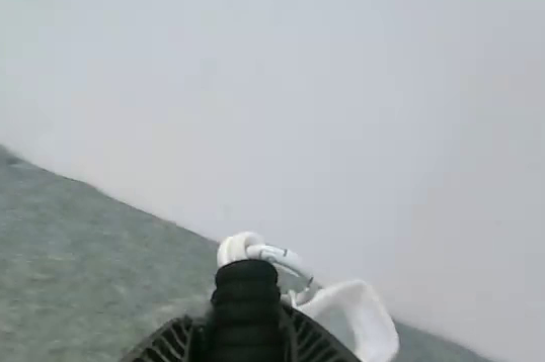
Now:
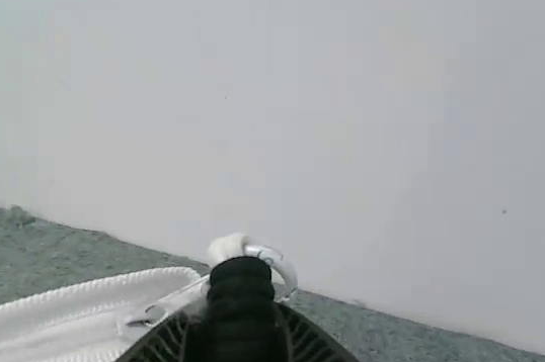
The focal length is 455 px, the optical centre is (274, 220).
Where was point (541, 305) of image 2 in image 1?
[520, 323]
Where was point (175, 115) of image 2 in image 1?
[184, 76]
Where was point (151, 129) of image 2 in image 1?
[156, 86]
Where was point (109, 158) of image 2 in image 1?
[108, 109]
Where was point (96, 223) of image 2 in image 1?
[84, 175]
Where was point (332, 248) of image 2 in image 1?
[325, 237]
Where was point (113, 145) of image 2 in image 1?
[114, 96]
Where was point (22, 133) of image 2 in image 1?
[17, 68]
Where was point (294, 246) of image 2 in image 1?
[286, 229]
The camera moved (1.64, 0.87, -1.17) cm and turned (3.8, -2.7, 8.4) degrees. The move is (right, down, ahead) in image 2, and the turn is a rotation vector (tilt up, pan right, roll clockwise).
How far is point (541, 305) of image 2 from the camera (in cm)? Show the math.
Same point in image 1: (520, 323)
Lens distortion: small
Corrected for the turn = (520, 323) rotated by (-3.8, 2.7, -8.4) degrees = (568, 318)
Disparity in x = 568 − 541 = 27 px
Pixels from centre = 568 − 274 = 294 px
Depth = (focal length × move right − pixels from centre × move ahead) / disparity = (455 × 1.64 − 294 × (-1.17)) / 27 = (746.2 − (-343.98)) / 27 = 1090.18 / 27 = 40.4 cm
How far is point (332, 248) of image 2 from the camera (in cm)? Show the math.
Same point in image 1: (325, 237)
Lens distortion: small
Corrected for the turn = (325, 237) rotated by (-3.8, 2.7, -8.4) degrees = (351, 258)
Disparity in x = 351 − 332 = 19 px
Pixels from centre = 351 − 274 = 77 px
Depth = (focal length × move right − pixels from centre × move ahead) / disparity = (455 × 1.64 − 77 × (-1.17)) / 19 = (746.2 − (-90.09)) / 19 = 836.29 / 19 = 44.0 cm
